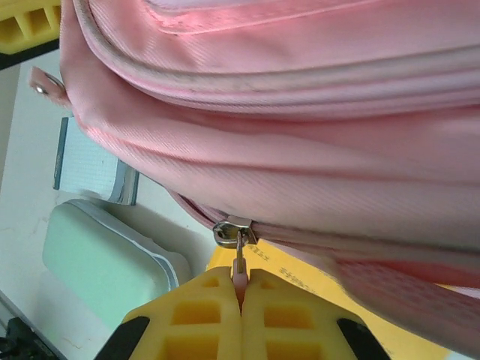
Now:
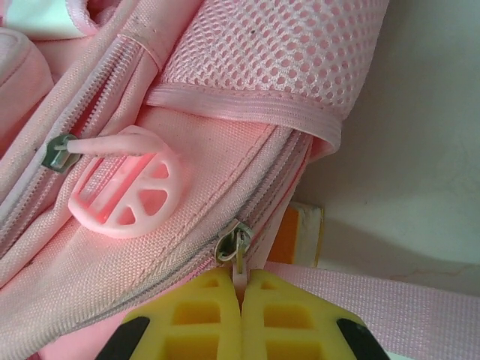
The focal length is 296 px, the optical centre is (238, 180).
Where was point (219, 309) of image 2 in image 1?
on the gripper
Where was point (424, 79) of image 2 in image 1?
out of view
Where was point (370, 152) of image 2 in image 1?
out of view
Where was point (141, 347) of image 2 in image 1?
on the gripper
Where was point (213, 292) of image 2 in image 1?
on the gripper
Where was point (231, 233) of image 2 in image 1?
moved
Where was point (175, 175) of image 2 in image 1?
out of view
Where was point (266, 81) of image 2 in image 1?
out of view
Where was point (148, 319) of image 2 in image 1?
on the gripper
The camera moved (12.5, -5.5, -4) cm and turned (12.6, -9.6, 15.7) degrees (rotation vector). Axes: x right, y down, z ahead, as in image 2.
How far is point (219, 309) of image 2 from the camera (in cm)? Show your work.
Same point in image 1: it moves with the camera, so can't triangulate
Depth by eye: about 7.0 cm
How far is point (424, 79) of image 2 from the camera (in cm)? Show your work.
Same point in image 1: out of view, so can't triangulate
Depth by eye: about 11.9 cm
